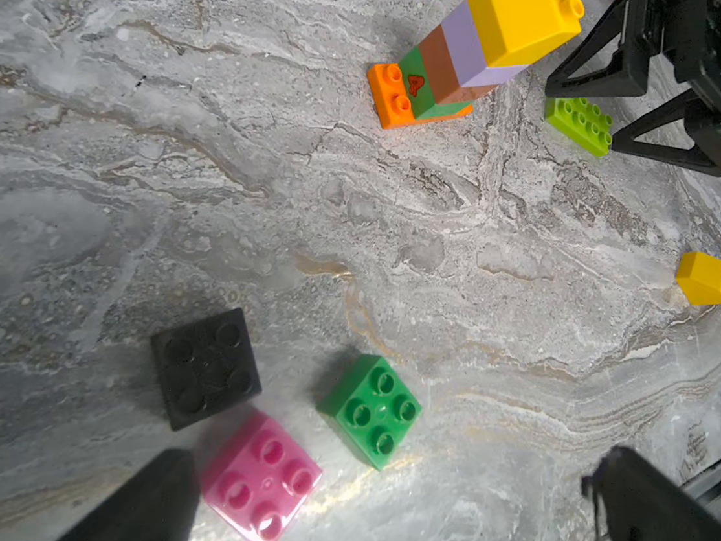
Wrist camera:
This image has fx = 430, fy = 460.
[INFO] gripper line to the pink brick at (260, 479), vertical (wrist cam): down 6.3 cm
